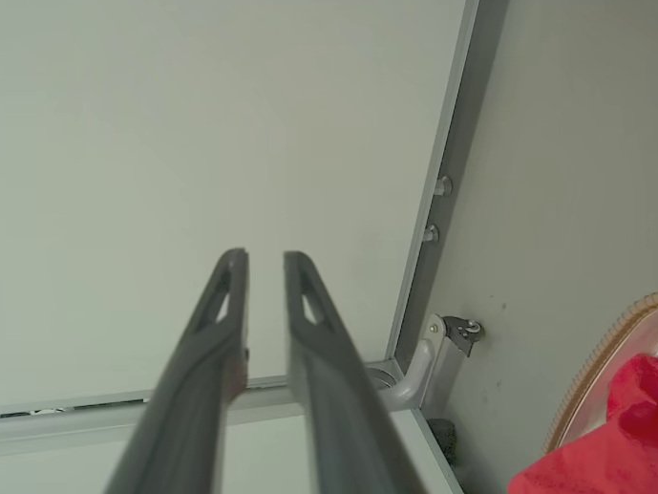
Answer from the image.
the surface at (1, 336) observed depth ... 28.8 in.
distance from camera to the surface at (39, 87) ... 21.7 in.
the surface at (519, 383) observed depth ... 30.1 in.
how much farther the surface at (302, 131) is than the surface at (597, 21) ... 5.2 in.
lens-to-surface at (430, 8) distance ... 25.7 in.
